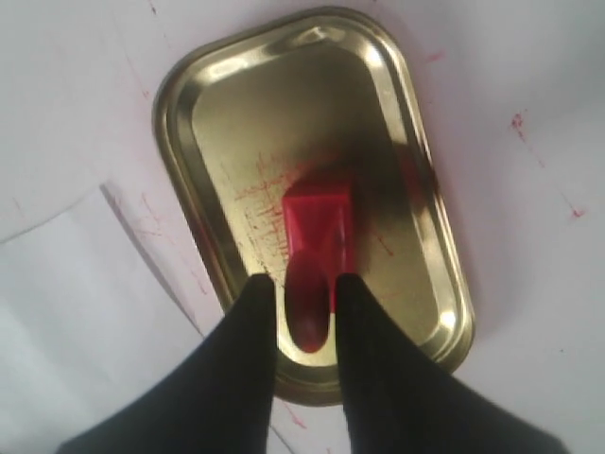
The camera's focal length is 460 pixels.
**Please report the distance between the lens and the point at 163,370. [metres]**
Estimated at 0.190m.

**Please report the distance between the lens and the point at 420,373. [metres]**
Estimated at 0.075m.

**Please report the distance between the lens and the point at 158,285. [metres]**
Estimated at 0.181m.

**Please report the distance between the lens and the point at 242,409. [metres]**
Estimated at 0.072m.

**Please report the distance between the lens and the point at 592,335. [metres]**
Estimated at 0.162m.

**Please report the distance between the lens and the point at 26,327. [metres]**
Estimated at 0.194m.

